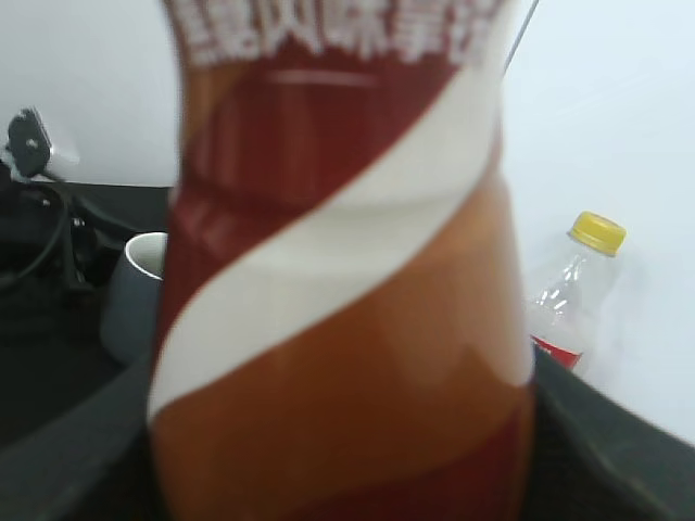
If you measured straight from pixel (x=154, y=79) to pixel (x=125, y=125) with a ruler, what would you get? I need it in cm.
That's roughly 6 centimeters.
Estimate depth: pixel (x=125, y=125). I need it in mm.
Roughly 585 millimeters.
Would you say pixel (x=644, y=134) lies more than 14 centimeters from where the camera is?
yes
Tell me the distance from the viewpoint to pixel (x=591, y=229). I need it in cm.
Approximately 30 centimeters.
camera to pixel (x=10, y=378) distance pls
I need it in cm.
It's about 32 centimeters away.
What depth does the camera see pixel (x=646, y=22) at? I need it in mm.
It's about 331 millimeters away.
